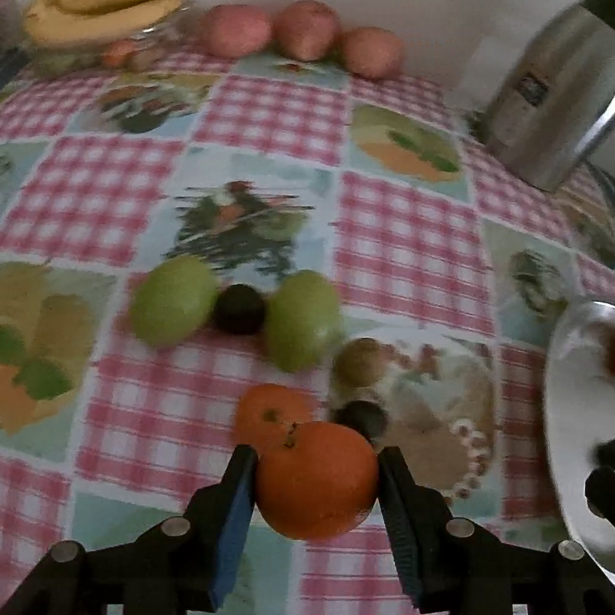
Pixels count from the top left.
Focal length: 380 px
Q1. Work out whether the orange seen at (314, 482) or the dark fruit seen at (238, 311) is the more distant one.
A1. The dark fruit.

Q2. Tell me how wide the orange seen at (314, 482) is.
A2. 3.5 cm.

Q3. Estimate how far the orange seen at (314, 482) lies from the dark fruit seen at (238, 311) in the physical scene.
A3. 11.9 cm.

